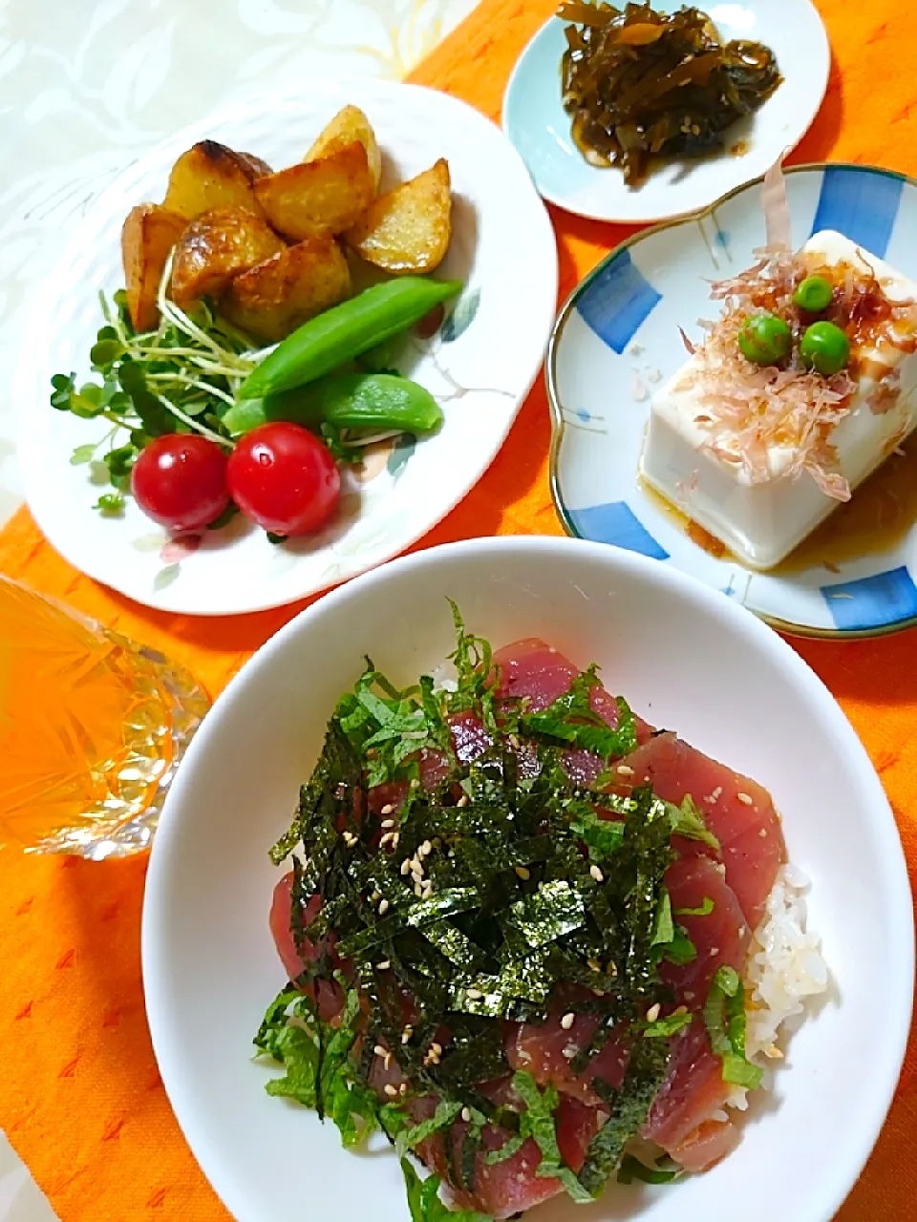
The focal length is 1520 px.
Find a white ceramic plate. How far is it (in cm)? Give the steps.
Position in the image: (444, 362)
Opposite edges: (70, 559), (524, 175)
Size in pixels = √((524 − 70)² + (559 − 175)²) = 595 px
Real size ≈ 17.2 cm
Distance = focal length × real size ÷ size in pixels = 1520 × 17.2 ÷ 595 = 43.9 cm
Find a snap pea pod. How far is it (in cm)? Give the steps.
Position in the image: (343, 406)
Opposite edges: (223, 418), (436, 401)
Size in pixels = √((436 − 223)² + (418 − 401)²) = 214 px
Real size ≈ 6.1 cm
Distance = focal length × real size ÷ size in pixels = 1520 × 6.1 ÷ 214 = 43.3 cm
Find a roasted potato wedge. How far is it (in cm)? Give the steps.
Position in the image: (287, 288)
Opposite edges: (229, 319), (345, 258)
Size in pixels = √((345 − 229)² + (319 − 258)²) = 131 px
Real size ≈ 3.9 cm
Distance = focal length × real size ÷ size in pixels = 1520 × 3.9 ÷ 131 = 45.3 cm
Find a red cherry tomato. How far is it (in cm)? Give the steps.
Position in the image: (284, 479)
Opposite edges: (243, 437), (327, 519)
Size in pixels = √((327 − 243)² + (519 − 437)²) = 117 px
Real size ≈ 3.2 cm
Distance = focal length × real size ÷ size in pixels = 1520 × 3.2 ÷ 117 = 41.6 cm
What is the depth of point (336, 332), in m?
0.44
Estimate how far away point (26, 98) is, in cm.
52.0
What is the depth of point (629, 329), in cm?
42.7
